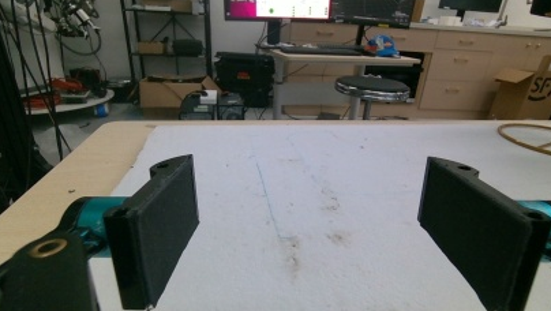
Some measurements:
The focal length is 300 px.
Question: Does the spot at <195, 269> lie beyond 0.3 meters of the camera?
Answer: No.

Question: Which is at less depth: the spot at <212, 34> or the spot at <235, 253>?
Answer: The spot at <235, 253>.

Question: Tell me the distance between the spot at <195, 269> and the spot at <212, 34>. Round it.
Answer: ~3.1 meters.

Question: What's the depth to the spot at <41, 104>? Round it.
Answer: ~2.1 meters.

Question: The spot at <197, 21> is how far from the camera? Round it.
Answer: ~2.9 meters.

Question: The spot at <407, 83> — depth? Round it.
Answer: ~2.8 meters.

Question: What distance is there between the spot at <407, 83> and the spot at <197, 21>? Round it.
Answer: ~2.1 meters.

